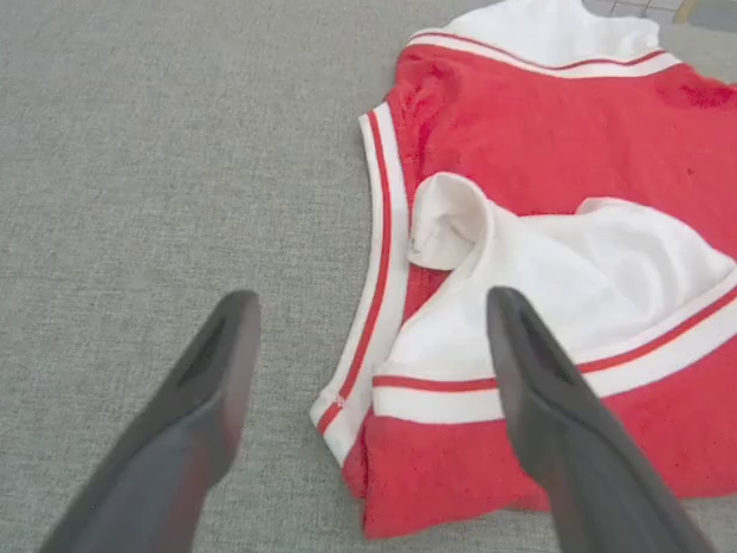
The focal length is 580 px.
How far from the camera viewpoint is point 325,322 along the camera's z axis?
21.8 centimetres

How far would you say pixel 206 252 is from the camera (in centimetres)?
23.0

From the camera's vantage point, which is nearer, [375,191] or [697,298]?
[697,298]

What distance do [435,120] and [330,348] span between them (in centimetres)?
12.7

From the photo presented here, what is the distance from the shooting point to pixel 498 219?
0.704ft

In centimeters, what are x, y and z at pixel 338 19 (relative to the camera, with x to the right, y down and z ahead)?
(-1.8, -15.3, 33.8)

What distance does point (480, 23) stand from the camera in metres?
0.327

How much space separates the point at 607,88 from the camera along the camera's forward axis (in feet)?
1.019

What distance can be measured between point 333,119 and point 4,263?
6.21 inches

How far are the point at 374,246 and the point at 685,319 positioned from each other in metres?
0.120

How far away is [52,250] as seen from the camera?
225 mm

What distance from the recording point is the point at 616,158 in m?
0.284

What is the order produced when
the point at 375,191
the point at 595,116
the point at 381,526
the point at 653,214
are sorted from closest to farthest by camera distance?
the point at 381,526 → the point at 653,214 → the point at 375,191 → the point at 595,116

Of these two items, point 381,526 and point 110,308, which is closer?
point 381,526

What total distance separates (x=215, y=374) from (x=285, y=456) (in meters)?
0.109

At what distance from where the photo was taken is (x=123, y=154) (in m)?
0.257

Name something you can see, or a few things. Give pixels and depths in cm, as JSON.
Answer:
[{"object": "folded-in white sleeve", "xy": [602, 276], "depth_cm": 21.5}]

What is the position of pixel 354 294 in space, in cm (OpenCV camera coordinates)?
(-0.6, 0.7, 22.6)
